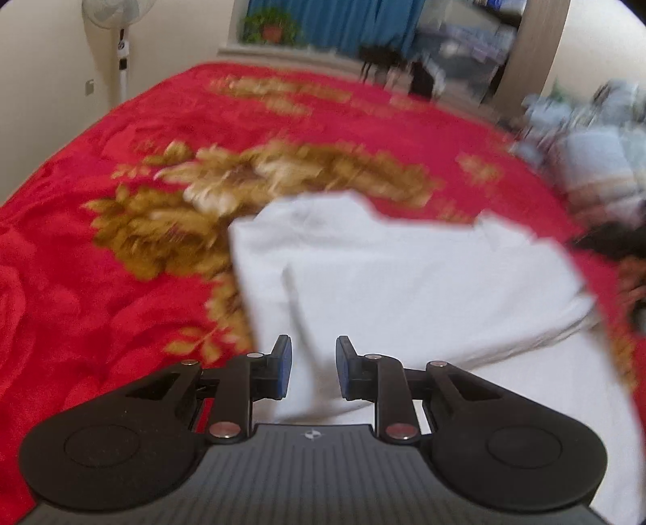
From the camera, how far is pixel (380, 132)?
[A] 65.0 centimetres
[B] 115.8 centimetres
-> A
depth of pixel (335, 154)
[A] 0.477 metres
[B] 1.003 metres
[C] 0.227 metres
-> A
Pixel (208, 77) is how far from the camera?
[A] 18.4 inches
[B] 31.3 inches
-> B
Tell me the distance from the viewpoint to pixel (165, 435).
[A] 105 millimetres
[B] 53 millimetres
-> B
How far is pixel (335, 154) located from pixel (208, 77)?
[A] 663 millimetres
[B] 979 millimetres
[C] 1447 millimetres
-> A
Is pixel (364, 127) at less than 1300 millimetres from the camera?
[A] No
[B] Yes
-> B
